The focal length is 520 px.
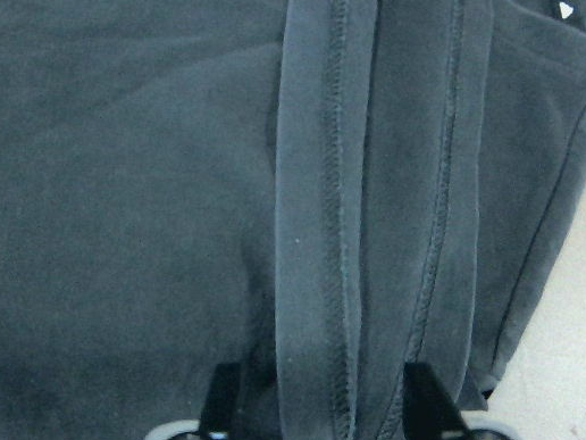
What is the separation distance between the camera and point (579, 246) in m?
0.226

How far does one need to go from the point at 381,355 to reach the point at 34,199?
5.22 inches

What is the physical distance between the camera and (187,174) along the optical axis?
189 mm

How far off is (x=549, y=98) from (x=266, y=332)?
153 millimetres

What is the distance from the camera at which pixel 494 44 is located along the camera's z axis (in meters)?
0.226

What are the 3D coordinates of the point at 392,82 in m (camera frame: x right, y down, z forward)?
(0.040, -0.055, 0.210)

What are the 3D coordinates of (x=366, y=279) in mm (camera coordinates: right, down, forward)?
(27, 22, 195)

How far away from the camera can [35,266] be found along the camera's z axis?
17.4cm

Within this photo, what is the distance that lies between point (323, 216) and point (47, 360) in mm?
104

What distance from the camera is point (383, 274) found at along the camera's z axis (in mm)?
196

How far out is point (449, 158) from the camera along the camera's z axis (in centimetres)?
20.7

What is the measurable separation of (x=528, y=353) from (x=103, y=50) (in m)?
0.203

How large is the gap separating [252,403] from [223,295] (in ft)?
0.124

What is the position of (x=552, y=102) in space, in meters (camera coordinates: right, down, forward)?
(0.110, -0.050, 0.222)

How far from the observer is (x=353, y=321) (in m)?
0.185

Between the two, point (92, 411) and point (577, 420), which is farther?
point (577, 420)

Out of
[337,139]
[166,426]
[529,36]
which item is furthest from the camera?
[529,36]

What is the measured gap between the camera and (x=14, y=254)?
0.571 feet

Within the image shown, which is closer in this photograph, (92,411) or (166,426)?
(166,426)

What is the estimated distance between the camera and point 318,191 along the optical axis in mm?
194

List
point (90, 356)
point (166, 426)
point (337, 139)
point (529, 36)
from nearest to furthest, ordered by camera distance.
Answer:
point (166, 426), point (90, 356), point (337, 139), point (529, 36)

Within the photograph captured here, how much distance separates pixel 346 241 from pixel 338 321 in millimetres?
29

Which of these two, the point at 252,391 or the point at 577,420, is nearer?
the point at 252,391
